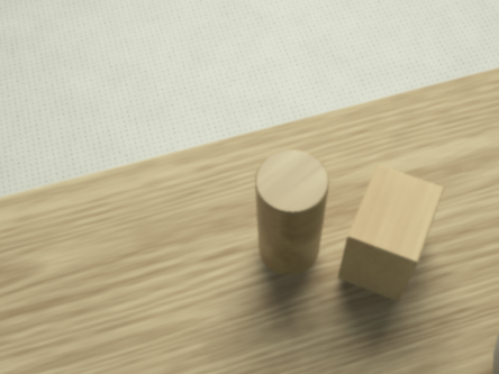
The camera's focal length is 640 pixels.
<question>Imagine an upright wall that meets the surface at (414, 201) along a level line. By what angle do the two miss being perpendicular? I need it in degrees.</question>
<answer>~0 deg</answer>
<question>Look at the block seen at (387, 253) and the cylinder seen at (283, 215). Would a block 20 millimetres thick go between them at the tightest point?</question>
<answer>no</answer>
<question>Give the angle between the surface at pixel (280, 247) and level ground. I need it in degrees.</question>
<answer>~90 deg</answer>
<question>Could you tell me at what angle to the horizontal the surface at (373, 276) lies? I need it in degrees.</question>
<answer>~90 deg</answer>
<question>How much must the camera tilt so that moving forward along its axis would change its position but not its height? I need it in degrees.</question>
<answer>~60 deg</answer>
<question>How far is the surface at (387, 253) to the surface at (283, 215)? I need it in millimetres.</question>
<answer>~48 millimetres</answer>
